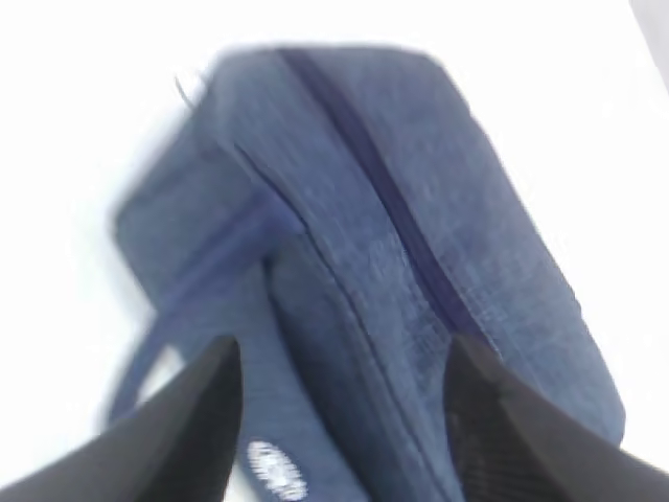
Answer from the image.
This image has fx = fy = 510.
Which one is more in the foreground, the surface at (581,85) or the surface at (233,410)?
The surface at (233,410)
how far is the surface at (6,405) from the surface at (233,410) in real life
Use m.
Approximately 0.21 m
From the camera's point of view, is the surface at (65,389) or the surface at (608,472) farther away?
The surface at (65,389)
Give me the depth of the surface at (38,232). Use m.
Approximately 0.27 m
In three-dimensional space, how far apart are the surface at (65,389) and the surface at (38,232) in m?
Approximately 0.08 m
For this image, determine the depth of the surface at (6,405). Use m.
Approximately 0.25 m
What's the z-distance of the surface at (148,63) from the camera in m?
Approximately 0.32 m
